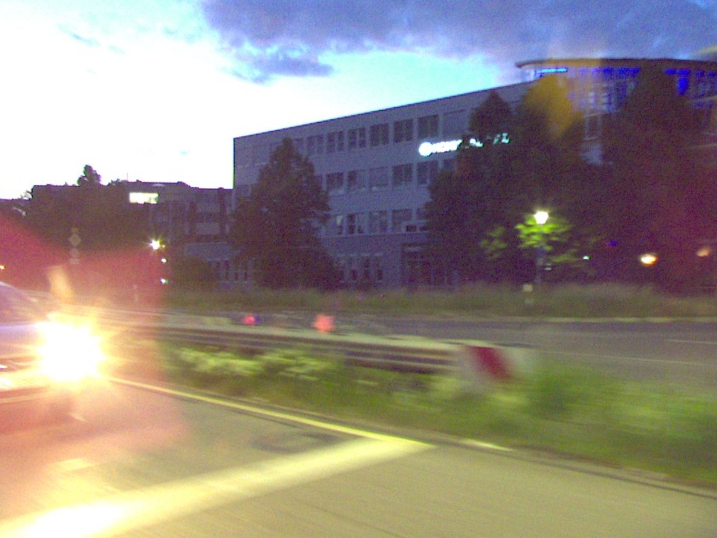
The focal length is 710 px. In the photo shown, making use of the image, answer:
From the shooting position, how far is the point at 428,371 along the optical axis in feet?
27.4

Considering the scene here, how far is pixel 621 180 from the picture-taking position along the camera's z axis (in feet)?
108

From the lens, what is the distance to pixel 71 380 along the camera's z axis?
769 cm

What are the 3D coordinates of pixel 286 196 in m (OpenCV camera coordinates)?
(-4.42, -4.43, 45.60)

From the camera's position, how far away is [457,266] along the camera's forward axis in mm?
40796

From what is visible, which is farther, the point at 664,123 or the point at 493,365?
the point at 664,123

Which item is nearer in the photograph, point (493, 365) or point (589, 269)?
point (493, 365)

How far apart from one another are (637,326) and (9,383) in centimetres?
1677

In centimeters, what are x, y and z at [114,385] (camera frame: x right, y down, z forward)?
(-332, 156, 1012)

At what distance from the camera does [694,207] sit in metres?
33.0

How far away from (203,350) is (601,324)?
1371 cm

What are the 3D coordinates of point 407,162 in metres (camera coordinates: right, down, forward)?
(4.18, -8.52, 58.64)

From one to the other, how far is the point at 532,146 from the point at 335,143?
3174cm

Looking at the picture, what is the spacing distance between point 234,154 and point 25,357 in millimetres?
68385

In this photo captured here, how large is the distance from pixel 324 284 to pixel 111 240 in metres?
18.2

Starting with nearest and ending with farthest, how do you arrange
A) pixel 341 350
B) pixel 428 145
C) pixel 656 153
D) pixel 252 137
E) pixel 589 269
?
pixel 341 350 < pixel 589 269 < pixel 656 153 < pixel 428 145 < pixel 252 137

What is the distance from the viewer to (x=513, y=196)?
33650 millimetres

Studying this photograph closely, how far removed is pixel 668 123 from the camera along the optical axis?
33.0 meters

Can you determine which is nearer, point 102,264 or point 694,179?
point 694,179

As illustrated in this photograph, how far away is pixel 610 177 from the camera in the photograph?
35.8 metres

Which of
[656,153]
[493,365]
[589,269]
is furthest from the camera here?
[656,153]

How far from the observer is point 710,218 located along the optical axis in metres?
32.5

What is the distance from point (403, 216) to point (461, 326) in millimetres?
38306
